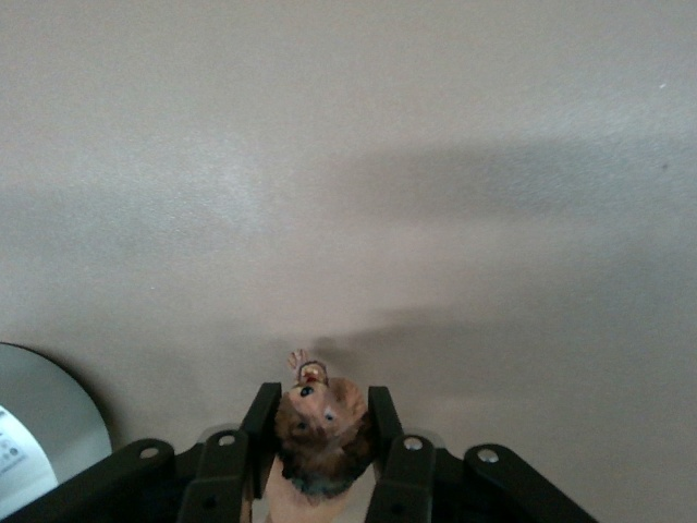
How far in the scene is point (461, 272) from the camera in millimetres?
194

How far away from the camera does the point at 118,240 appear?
0.198 meters

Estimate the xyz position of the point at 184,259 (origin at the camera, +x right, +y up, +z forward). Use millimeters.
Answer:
(-79, 3, 199)

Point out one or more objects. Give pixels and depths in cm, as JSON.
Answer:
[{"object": "lion statue", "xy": [316, 421], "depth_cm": 12.5}]

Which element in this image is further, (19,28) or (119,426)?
(119,426)

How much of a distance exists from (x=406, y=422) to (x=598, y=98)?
0.561ft

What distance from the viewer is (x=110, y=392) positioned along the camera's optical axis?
0.700ft

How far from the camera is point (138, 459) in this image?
4.15 inches

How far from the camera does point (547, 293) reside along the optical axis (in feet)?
0.638

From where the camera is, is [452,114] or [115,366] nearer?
[452,114]

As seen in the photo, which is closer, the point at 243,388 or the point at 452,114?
the point at 452,114

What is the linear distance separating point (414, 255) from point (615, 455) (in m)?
0.143

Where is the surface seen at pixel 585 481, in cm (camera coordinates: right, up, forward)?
(11.8, -10.8, 21.1)

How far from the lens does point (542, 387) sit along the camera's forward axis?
20.3 cm

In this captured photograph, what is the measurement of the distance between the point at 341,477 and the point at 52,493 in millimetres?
72

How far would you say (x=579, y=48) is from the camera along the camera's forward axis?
6.89 inches

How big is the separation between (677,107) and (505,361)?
0.132 m

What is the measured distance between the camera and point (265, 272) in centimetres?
19.8
